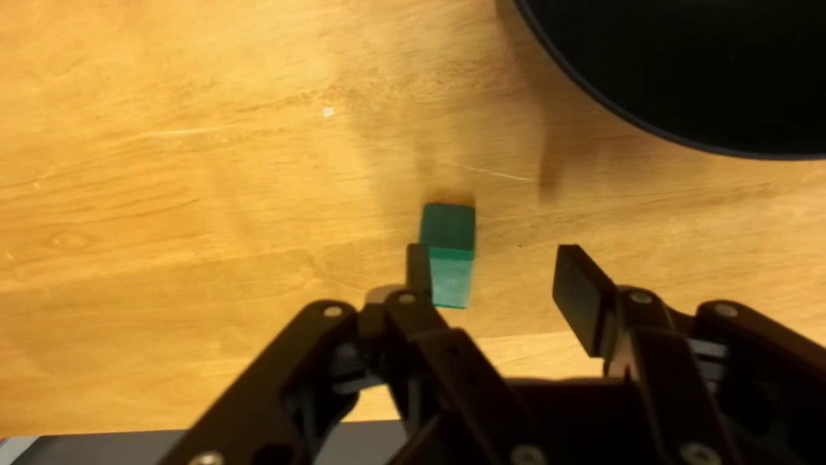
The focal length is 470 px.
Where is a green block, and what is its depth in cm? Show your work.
Position in the image: (448, 220)
Edges: (442, 306), (449, 205)
Apparent size = √((449 − 442)² + (306 − 205)²) = 101 px
Actual size ≈ 4.6 cm
Distance from the camera = focal length × actual size / apparent size = 470 × 4.6 / 101 = 21.4 cm
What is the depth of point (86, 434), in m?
0.40
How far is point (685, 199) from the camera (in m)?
0.20
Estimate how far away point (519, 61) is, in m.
0.18
